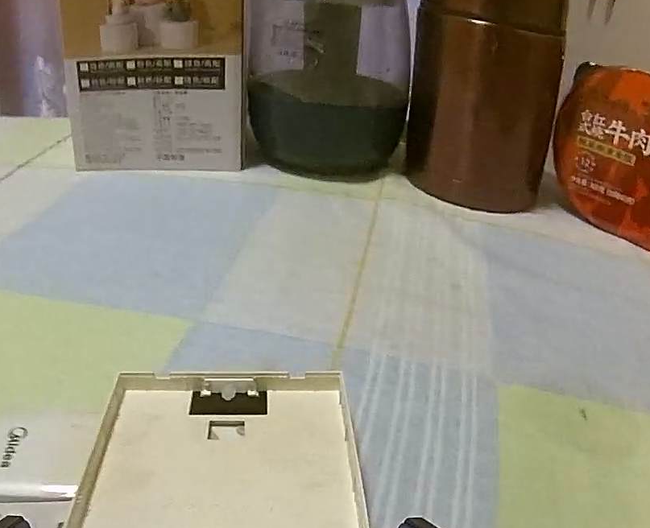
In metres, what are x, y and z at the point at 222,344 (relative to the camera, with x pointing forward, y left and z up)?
(0.270, 0.046, -0.036)

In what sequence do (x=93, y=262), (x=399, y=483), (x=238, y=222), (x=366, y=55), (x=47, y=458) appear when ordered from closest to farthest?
(x=47, y=458) → (x=399, y=483) → (x=93, y=262) → (x=238, y=222) → (x=366, y=55)

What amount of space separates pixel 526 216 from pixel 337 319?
0.212m

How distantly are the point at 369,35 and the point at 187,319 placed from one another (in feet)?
0.826

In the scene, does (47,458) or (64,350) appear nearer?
(47,458)

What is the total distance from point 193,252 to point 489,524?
0.726 feet

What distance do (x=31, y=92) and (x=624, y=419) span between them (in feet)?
5.026

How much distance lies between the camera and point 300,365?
0.857ft

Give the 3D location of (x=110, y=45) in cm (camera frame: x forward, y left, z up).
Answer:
(39.7, 14.5, 16.3)

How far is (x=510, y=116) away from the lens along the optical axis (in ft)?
1.351

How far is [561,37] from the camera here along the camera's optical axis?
396 millimetres

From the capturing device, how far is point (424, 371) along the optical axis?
0.267 m

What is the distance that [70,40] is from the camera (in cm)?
39.2

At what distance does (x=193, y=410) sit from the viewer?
20.7 cm

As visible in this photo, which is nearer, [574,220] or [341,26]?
[341,26]

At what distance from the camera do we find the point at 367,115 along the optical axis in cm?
43.5

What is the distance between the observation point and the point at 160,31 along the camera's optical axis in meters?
0.396

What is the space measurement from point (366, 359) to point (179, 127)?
0.251 m

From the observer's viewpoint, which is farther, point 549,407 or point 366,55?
point 366,55

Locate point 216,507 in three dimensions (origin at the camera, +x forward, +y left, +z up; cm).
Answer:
(16.2, 3.0, -7.0)

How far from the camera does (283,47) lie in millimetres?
410

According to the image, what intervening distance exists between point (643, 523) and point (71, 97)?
441 mm

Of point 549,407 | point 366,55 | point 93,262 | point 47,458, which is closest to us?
point 47,458
